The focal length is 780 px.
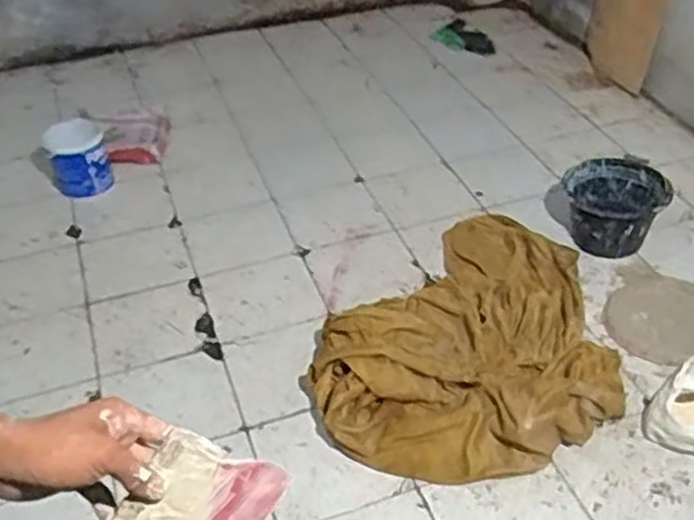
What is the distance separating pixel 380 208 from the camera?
244.8cm

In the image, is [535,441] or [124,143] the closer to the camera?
[535,441]

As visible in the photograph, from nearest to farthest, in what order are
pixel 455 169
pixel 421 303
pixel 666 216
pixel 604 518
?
pixel 604 518 → pixel 421 303 → pixel 666 216 → pixel 455 169

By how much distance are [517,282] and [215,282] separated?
83.4cm

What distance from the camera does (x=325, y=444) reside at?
1.71 meters

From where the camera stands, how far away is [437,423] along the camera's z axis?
65.54 inches

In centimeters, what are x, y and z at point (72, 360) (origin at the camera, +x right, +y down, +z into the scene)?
(-68.9, 25.8, 199.1)

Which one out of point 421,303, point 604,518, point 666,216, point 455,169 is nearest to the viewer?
point 604,518

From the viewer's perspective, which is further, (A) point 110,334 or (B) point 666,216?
(B) point 666,216

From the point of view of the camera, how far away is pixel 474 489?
1570 millimetres

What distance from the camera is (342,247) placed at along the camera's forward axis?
2300 millimetres

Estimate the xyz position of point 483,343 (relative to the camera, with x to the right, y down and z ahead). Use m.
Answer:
(0.321, 0.196, 1.795)

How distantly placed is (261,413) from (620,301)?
975 millimetres

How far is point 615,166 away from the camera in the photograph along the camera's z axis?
2.22 m

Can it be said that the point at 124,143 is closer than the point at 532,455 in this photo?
No

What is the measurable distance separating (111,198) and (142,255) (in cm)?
34.2

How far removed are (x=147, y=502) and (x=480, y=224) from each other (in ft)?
6.09

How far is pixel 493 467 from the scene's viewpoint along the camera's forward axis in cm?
159.5

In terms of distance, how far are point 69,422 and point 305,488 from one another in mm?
1101

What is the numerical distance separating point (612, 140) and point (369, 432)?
5.096ft

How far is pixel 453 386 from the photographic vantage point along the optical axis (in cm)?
172.1

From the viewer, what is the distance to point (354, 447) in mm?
1653

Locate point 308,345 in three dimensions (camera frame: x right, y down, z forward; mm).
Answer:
(-97, 216, 1950)
